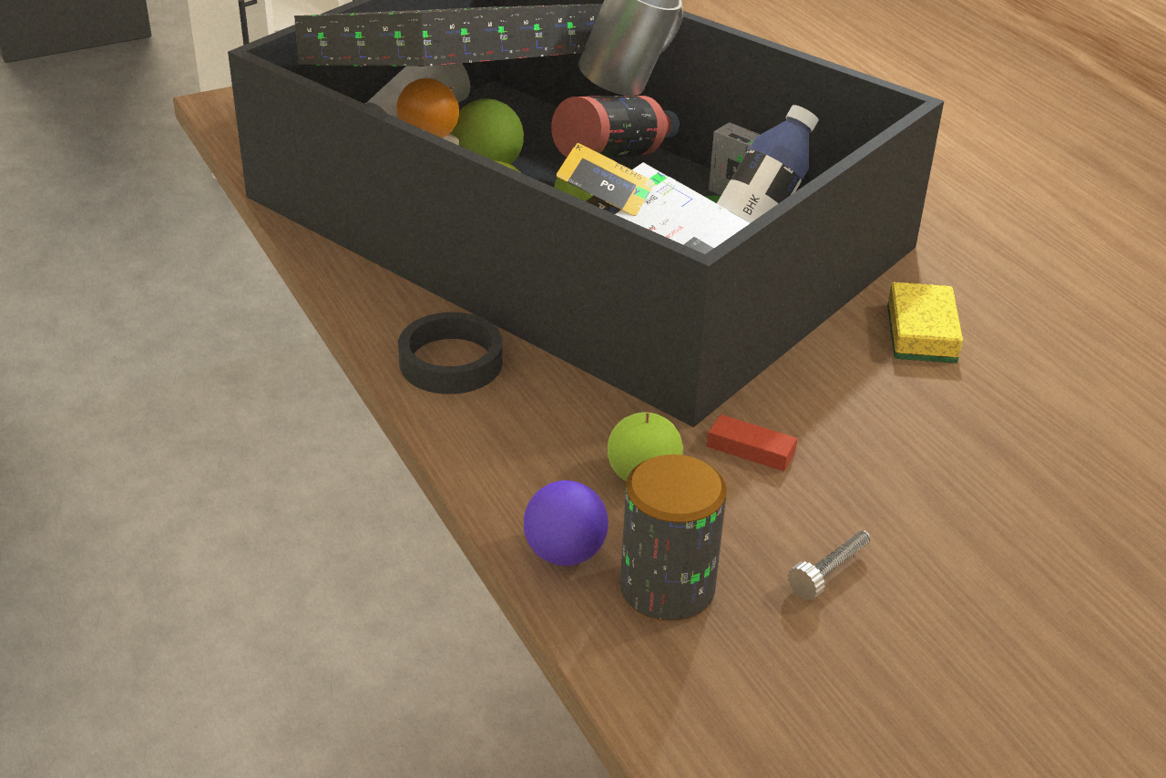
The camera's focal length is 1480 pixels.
Work out how far the can at pixel column 671, row 537 is from the camera's viewpoint.
Answer: 1.07 metres
In terms of distance from the camera, does the bottle at pixel column 612, row 125 exceed pixel column 705, row 448? Reply YES or NO.
Answer: YES
I need to know: is the block at pixel column 751, row 442 nearer the camera than pixel column 660, row 561 is? Reply YES or NO.
Answer: NO
What is the direct line distance between pixel column 696, row 162 and the bottle at pixel column 612, row 125?
Answer: 0.22 metres
Is it pixel column 762, row 146 or pixel column 696, row 162 that's closer to the camera?
Answer: Pixel column 762, row 146
As seen in the photo, which lies farther from the camera: pixel column 658, row 158 or the sponge at pixel column 924, row 322?
Answer: Pixel column 658, row 158
Report the point-to-point distance between the sponge at pixel column 924, row 322 and the can at pixel column 671, row 537.
Answer: 0.45 metres
What distance is pixel column 518, row 35 from the camera at?
Answer: 1.48 metres
